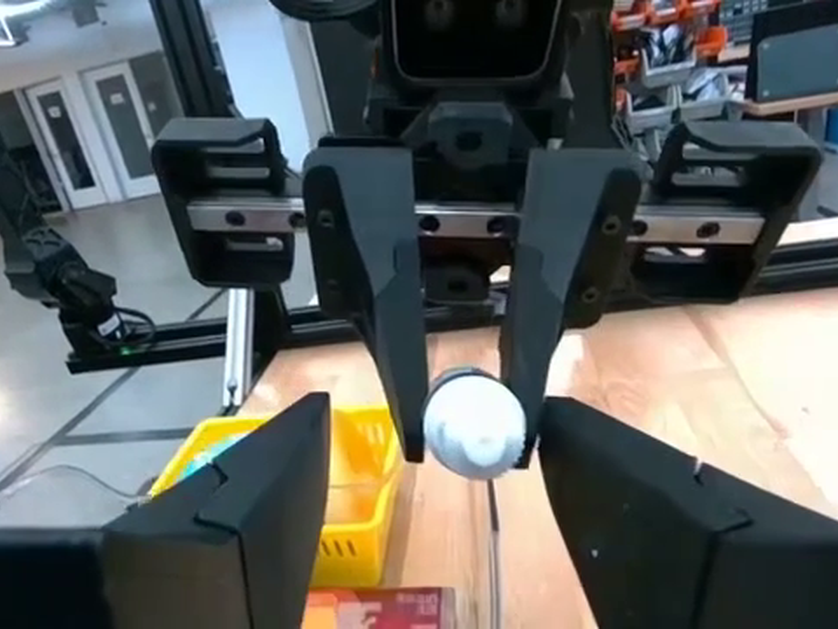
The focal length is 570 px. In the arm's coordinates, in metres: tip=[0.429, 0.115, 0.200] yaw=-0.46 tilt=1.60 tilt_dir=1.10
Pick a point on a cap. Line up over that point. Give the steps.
Cap: at (472, 421)
Spot straight below the gripper: (433, 413)
Gap right in the image ~ 0.007 m
Gap up in the image ~ -0.017 m
Image right, in the arm's axes = (cos(yaw), sin(yaw)) = (cos(-0.46), sin(-0.46)) = (0.896, -0.444)
Image up, in the arm's axes = (-sin(yaw), cos(yaw)) = (0.444, 0.896)
Move = gap right * image right + gap up * image up = 0.007 * (0.896, -0.444) + (-0.017) * (0.444, 0.896) = (-0.001, -0.018) m
Goal = tip + move = (0.429, 0.115) + (-0.001, -0.018) = (0.428, 0.097) m
Distance to move = sqrt((-0.001)**2 + (-0.018)**2) = 0.018 m
Lined up to begin with (within 0.02 m)? 0.018 < 0.02, so yes
